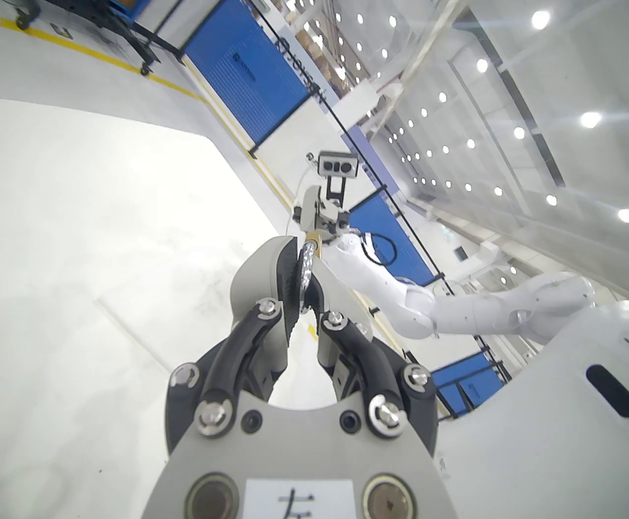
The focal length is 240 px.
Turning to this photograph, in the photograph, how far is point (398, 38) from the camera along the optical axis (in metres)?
4.76

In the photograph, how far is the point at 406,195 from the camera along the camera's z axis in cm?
702.5

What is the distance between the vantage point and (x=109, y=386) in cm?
21.7

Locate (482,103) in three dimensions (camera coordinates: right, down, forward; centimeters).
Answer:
(338.0, -298.1, 422.1)

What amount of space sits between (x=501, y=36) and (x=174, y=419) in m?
5.40

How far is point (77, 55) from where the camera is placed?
4.488 ft

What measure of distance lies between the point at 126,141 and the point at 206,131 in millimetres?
2311

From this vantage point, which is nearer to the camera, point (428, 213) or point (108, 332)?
point (108, 332)

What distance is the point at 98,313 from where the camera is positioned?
240mm

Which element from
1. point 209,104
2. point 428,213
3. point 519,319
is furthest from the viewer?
point 428,213

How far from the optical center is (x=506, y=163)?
4639 mm

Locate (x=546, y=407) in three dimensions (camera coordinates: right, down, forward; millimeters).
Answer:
(316, 194, 277)

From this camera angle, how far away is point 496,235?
5.64 metres

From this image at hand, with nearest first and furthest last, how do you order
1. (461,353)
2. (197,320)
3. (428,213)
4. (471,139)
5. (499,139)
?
(197,320)
(461,353)
(499,139)
(471,139)
(428,213)

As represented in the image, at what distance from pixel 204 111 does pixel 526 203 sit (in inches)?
252.55

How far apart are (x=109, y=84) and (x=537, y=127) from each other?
564.8cm

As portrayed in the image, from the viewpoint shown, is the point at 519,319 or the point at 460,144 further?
the point at 460,144

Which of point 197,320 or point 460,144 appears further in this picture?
point 460,144

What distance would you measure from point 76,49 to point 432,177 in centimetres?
756.1

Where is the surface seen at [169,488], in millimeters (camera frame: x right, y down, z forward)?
(-31, 52, 49)

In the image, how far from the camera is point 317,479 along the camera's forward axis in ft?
0.17

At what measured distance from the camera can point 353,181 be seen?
3002 millimetres

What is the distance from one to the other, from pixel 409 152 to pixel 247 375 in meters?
7.79
